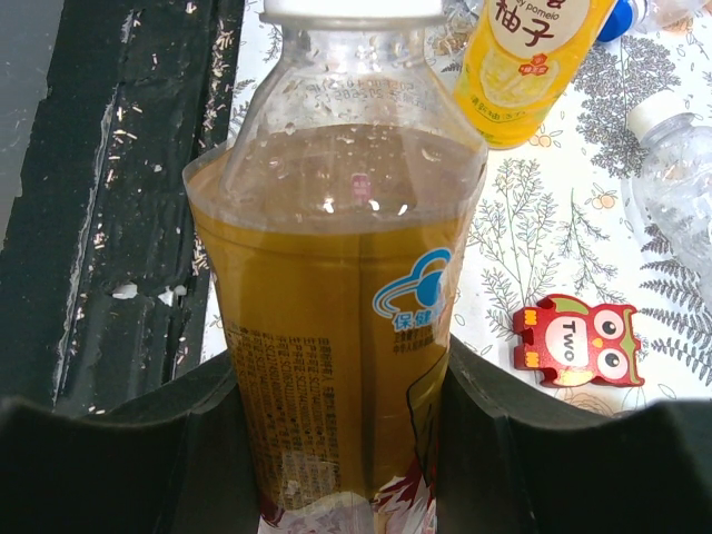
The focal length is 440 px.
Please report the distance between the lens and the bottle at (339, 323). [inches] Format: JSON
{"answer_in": 2.9}
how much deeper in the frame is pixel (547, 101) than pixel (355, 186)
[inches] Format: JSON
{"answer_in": 7.8}
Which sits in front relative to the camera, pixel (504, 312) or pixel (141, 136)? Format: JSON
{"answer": "pixel (504, 312)"}
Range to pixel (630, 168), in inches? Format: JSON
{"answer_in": 12.2}
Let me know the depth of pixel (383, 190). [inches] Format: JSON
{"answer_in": 2.7}
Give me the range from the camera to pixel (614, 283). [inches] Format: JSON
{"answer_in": 11.2}
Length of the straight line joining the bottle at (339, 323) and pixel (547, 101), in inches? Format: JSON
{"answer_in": 10.0}
